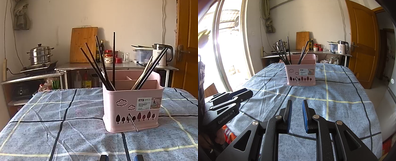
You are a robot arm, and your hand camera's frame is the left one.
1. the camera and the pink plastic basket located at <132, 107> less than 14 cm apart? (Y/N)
N
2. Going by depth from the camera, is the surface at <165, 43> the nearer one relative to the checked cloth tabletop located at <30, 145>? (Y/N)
N
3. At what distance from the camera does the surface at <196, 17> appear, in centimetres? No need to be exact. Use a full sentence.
The distance from the camera to the surface at <196, 17> is 128 cm.
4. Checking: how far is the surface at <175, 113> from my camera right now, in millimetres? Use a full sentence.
Measured from the camera, the surface at <175, 113> is 423 mm away.
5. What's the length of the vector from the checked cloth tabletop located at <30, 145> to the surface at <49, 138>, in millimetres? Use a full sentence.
From the checked cloth tabletop located at <30, 145> to the surface at <49, 138> it is 52 mm.
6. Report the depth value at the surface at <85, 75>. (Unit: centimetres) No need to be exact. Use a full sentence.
Seen from the camera, the surface at <85, 75> lies at a depth of 170 cm.
